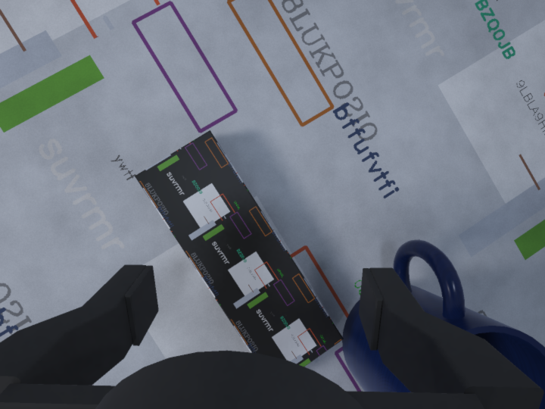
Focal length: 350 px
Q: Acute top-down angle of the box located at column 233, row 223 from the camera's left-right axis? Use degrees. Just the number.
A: 57
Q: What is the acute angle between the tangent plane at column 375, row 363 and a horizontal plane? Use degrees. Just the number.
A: 90
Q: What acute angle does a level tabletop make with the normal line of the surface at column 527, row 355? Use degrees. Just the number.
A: 0
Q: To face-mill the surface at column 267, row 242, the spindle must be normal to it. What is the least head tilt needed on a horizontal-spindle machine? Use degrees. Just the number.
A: 90
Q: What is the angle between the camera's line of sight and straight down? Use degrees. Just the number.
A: 6
